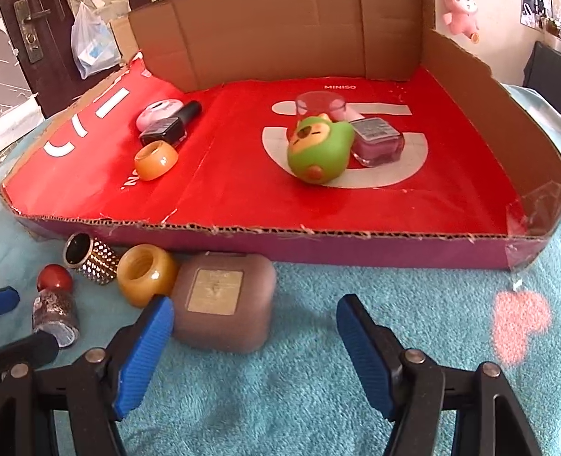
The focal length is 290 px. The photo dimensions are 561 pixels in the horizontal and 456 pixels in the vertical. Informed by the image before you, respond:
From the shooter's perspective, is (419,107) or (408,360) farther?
(419,107)

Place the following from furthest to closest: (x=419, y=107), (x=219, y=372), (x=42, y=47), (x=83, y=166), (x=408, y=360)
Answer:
(x=42, y=47) > (x=419, y=107) > (x=83, y=166) > (x=219, y=372) > (x=408, y=360)

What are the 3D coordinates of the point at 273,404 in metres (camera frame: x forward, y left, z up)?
(0.104, 0.001, -0.074)

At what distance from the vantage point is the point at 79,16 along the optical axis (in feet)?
2.108

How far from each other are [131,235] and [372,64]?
302 millimetres

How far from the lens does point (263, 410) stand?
0.336ft

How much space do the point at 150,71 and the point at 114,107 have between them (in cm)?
9.1

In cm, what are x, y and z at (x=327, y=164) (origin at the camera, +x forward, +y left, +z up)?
(16.1, -2.7, 3.6)

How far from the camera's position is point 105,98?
0.256m

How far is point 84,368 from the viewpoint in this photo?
2.34 inches

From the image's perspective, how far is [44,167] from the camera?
187mm

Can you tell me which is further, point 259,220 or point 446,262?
point 259,220

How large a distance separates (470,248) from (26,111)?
1030 mm

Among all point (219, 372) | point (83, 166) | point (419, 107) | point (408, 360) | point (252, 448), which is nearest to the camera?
point (408, 360)

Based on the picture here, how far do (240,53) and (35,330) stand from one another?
1.108 ft

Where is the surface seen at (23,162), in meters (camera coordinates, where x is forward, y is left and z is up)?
(0.162, 0.213, 0.055)

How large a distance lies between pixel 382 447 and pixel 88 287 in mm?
185

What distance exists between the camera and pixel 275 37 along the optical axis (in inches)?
10.81

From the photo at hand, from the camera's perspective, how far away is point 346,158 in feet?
0.544

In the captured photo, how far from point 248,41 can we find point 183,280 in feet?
0.938

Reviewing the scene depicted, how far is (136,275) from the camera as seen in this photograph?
0.462 feet

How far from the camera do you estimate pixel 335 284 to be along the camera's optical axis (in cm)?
14.0

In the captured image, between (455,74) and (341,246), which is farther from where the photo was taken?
(455,74)
